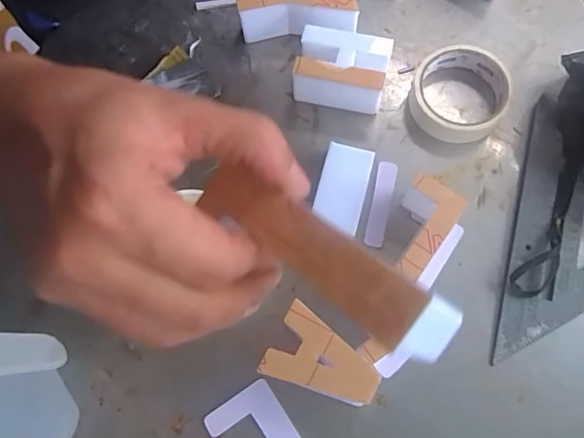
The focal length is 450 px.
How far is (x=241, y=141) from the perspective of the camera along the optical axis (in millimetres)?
167

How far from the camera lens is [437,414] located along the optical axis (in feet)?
1.161

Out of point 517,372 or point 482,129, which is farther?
point 482,129

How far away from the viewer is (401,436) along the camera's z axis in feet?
1.144

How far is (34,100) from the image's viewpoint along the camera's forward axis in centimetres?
16.0

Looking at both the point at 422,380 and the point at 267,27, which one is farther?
the point at 267,27

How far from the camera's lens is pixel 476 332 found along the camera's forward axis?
371 millimetres

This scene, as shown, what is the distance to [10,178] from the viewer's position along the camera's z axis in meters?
0.154

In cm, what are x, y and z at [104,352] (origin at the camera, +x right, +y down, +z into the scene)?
(-15.8, 11.4, 37.7)

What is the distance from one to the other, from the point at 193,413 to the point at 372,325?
275mm

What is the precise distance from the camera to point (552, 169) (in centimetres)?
40.9

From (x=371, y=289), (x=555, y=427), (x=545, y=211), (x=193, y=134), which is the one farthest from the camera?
(x=545, y=211)

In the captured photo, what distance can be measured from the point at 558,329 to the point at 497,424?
94mm

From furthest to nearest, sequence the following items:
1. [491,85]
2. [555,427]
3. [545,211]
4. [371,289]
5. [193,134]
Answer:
[491,85] → [545,211] → [555,427] → [193,134] → [371,289]

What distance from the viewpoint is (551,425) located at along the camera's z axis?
13.57 inches

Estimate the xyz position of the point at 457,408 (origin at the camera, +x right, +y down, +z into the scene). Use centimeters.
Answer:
(13.3, 15.3, 35.4)

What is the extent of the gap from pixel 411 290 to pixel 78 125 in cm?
11.8

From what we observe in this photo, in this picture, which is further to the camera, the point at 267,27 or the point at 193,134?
the point at 267,27

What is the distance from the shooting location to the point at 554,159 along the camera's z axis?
0.412 meters

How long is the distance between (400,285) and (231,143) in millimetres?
80

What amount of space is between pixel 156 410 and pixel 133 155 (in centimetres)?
28.4

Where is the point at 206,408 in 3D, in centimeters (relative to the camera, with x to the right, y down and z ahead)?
(-6.9, 15.4, 35.8)

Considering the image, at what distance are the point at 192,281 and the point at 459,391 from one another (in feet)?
0.957
